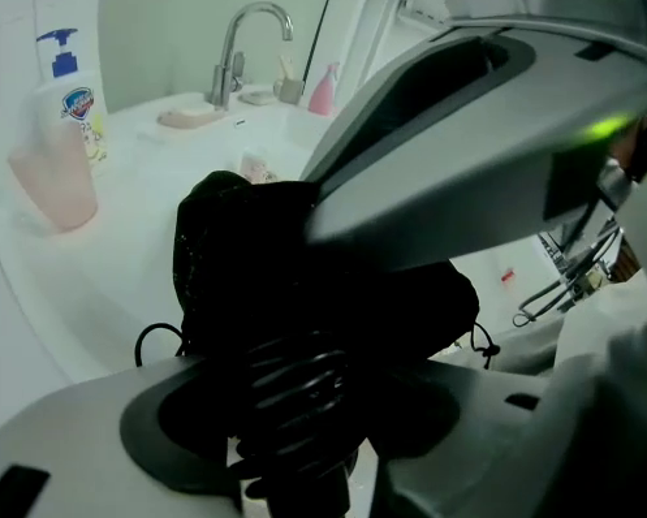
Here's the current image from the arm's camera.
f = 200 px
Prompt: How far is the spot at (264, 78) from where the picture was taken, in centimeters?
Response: The camera is 63.2 centimeters from the spot at (264, 78).

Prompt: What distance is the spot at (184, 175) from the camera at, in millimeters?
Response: The spot at (184, 175) sits about 223 millimeters away.

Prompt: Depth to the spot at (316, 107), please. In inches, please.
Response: Roughly 24.5 inches from the viewpoint.

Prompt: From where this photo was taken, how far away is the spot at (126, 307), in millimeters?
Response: 104 millimeters or so.

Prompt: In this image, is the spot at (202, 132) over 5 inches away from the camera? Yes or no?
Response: Yes

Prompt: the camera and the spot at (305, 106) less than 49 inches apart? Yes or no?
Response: Yes

